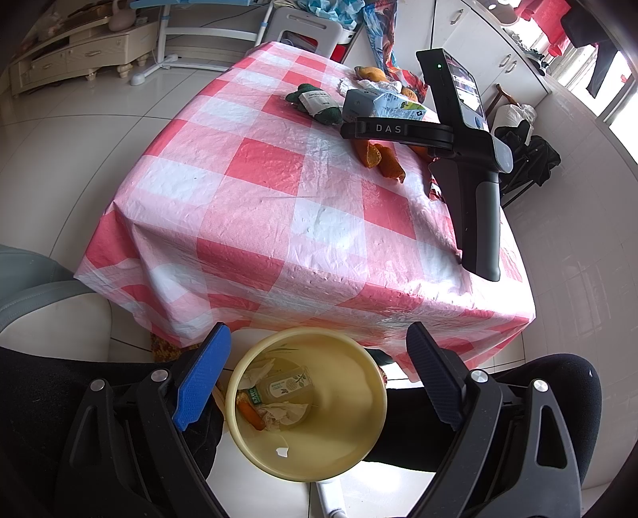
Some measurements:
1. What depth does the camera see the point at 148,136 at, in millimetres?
699 mm.
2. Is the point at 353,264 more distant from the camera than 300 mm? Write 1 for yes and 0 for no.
0
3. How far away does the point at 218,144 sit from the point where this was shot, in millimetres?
184 mm.
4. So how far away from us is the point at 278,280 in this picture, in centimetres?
17.2 cm.
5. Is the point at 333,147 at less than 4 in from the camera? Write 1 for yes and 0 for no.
0
